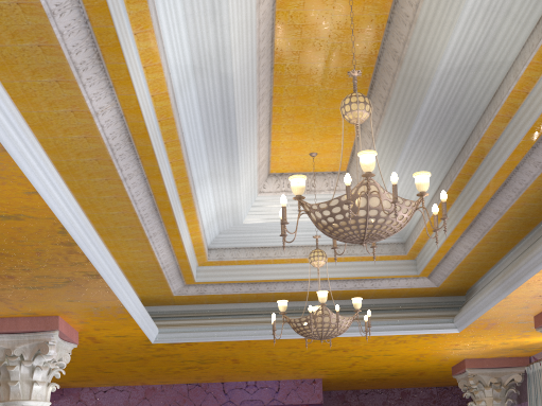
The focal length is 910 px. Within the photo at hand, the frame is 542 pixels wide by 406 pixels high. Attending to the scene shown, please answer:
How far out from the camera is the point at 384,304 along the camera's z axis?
12272mm

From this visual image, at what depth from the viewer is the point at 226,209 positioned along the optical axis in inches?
408

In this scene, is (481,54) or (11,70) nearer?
(11,70)

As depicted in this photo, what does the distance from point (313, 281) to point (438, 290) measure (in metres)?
1.72

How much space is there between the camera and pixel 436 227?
600cm

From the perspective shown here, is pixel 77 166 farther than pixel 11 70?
Yes

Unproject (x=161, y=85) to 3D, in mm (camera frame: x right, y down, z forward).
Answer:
(-745, -782, 6497)

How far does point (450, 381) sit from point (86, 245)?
11868 millimetres

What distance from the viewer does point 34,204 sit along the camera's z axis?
19.9ft

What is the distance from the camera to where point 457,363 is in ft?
48.6

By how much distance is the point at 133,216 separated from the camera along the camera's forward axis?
830cm

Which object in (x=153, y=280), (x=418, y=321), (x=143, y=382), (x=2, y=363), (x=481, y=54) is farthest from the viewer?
(x=143, y=382)

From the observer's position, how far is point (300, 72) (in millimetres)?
8312

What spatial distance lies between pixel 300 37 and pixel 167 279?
3996 millimetres

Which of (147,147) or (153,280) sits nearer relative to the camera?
(147,147)

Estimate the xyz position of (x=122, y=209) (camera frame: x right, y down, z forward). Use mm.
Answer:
(-1292, 71, 8077)

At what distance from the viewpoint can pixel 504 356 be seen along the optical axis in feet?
46.8

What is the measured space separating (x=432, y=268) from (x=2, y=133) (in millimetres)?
7064

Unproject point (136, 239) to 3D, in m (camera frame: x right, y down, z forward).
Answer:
(-1.31, 0.36, 9.00)

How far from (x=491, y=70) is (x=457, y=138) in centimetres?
128

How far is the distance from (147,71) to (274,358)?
7.95 metres

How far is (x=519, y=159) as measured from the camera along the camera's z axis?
296 inches

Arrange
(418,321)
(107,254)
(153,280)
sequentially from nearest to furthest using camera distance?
(107,254) < (153,280) < (418,321)
